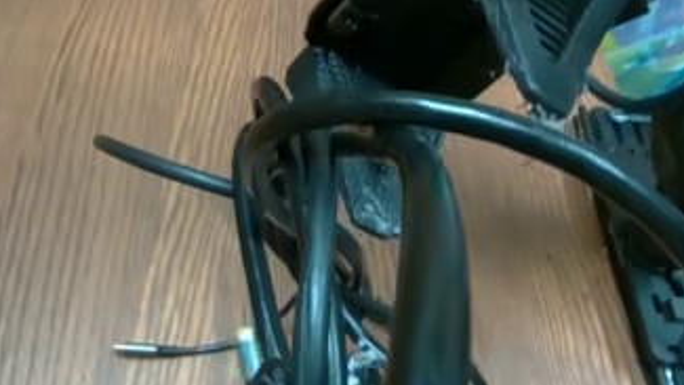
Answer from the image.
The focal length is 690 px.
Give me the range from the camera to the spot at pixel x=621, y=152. 60.4cm.
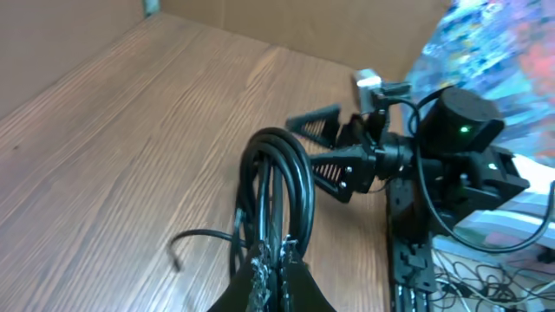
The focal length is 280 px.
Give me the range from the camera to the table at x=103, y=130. 54.7cm.
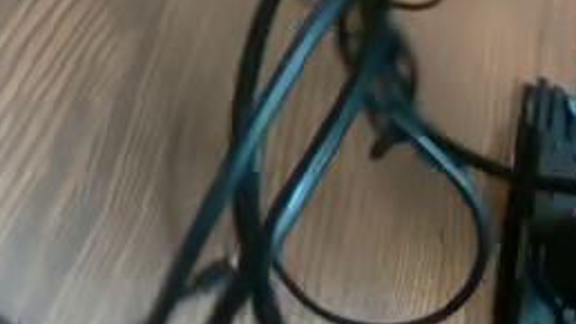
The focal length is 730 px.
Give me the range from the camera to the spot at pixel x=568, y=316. 50.2cm.
